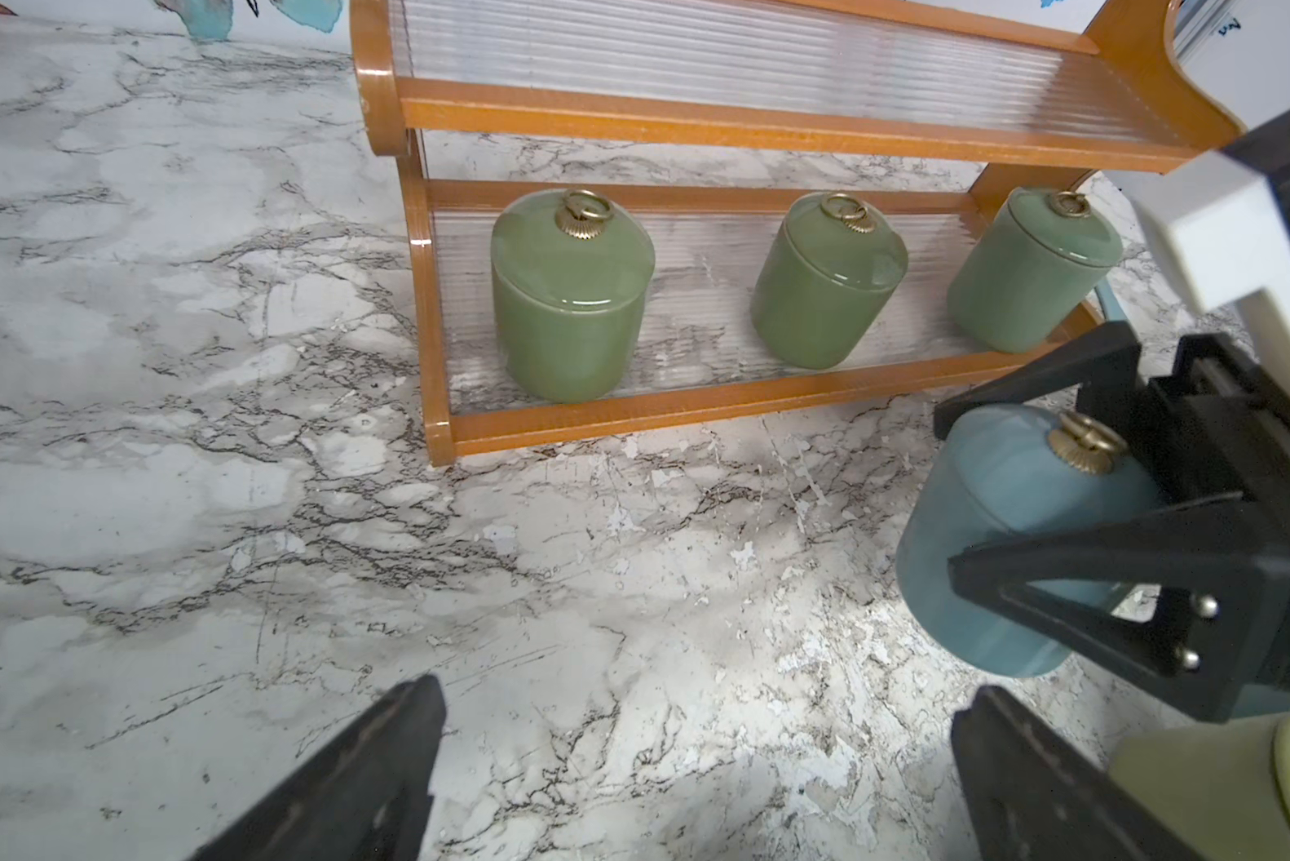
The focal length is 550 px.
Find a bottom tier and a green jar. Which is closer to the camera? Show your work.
Bottom tier: pixel (705, 372), depth ≈ 35.1 cm
Green jar: pixel (569, 246), depth ≈ 24.1 cm
Comparison: 24.1 < 35.1
Closer to the camera: green jar
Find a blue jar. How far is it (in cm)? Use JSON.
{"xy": [1031, 471], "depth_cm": 18.8}
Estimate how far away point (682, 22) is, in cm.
26.8
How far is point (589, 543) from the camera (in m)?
0.28
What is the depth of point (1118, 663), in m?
0.17
